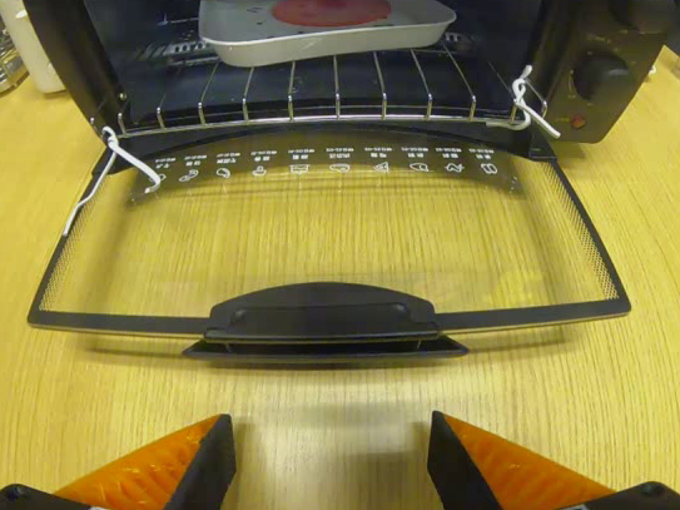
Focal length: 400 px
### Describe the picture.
A black toaster oven with its glass door open sits on a light wood-grain surface, with a white tray on its wire rack and two orange-and-black gripper fingers in the foreground.

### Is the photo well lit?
Yes, the scene is brightly lit, though the image is a little soft.

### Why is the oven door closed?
The oven door is not closed; it is folded down open.

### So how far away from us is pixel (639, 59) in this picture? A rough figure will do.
Around 15 centimeters

